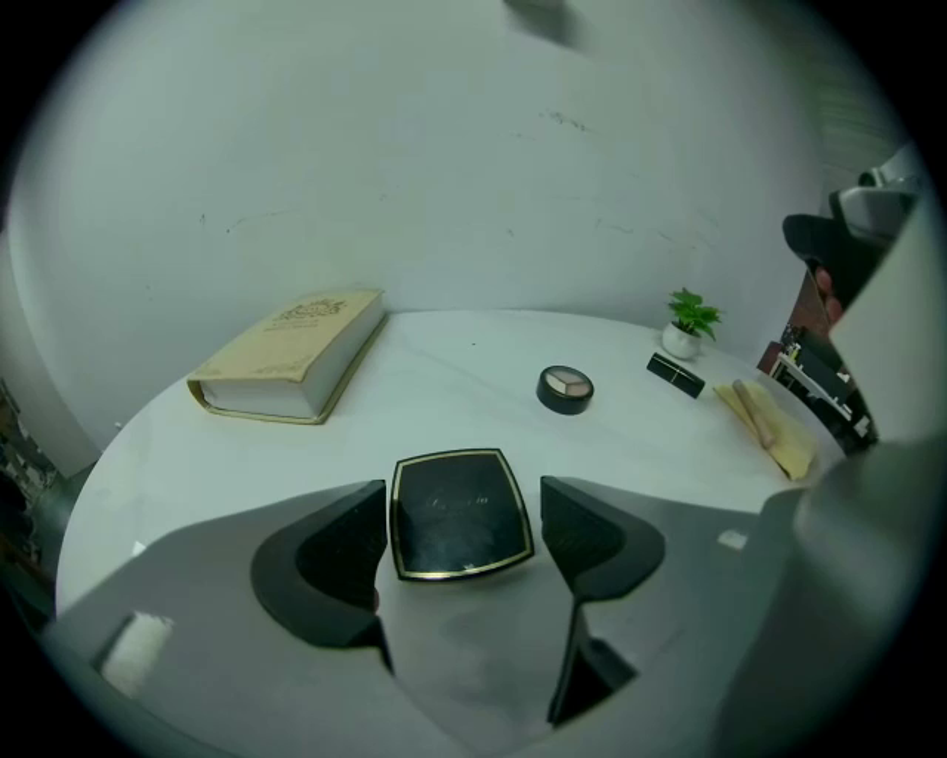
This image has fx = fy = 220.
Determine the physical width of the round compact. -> 4.6 centimeters
